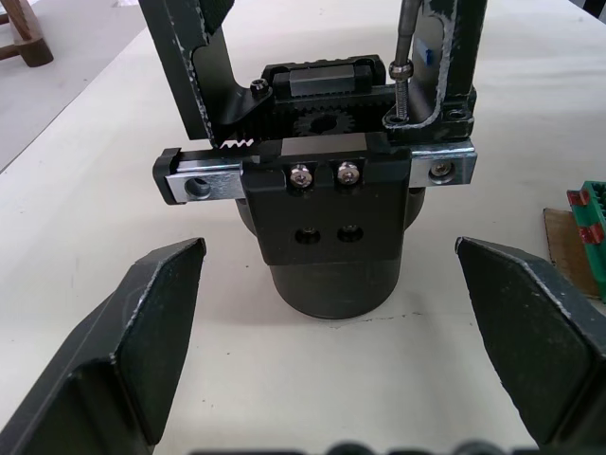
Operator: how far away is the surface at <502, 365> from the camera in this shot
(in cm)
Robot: about 7.9 centimetres
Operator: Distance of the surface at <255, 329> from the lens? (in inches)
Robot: about 4.9 inches
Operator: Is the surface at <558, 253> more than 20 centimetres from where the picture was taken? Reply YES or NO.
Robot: NO
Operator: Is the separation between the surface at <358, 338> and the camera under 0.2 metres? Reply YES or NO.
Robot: YES
